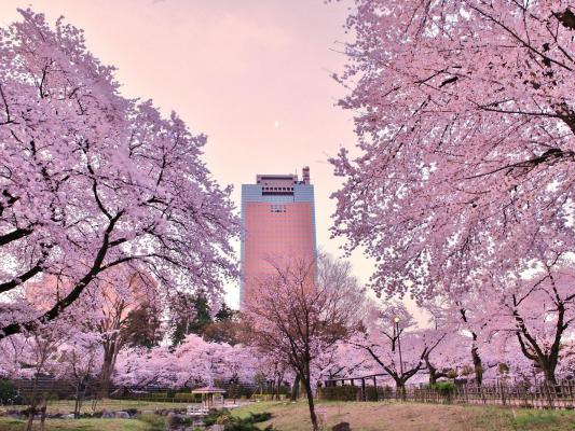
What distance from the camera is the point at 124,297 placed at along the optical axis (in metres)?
12.9

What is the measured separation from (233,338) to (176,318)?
8.07m

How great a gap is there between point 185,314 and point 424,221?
743cm

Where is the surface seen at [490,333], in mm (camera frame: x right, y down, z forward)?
(9723, 5663, 20706)

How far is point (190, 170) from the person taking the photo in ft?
34.8

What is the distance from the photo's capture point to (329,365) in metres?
35.4

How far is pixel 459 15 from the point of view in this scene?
22.9 ft

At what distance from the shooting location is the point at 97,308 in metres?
13.3

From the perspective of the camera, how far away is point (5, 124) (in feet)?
22.8

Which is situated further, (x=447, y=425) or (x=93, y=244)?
(x=447, y=425)

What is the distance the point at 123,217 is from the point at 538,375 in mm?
29035

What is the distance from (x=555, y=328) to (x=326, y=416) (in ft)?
37.9

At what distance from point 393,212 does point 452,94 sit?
10.6ft

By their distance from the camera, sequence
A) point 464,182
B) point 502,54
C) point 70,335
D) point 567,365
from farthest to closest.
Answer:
point 567,365 > point 70,335 > point 464,182 > point 502,54

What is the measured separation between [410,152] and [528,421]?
333 inches

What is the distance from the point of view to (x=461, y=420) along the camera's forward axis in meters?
13.6

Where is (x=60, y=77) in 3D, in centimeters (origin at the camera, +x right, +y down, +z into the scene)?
(-488, -299, 933)

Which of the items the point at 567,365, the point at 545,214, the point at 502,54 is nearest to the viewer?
the point at 502,54

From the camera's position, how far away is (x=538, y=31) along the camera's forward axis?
6.01 metres

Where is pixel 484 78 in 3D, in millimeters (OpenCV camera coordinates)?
(2552, -1777, 5583)

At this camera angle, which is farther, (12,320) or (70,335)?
(70,335)

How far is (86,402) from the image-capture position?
37.0 m

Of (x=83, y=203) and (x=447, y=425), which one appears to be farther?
(x=447, y=425)
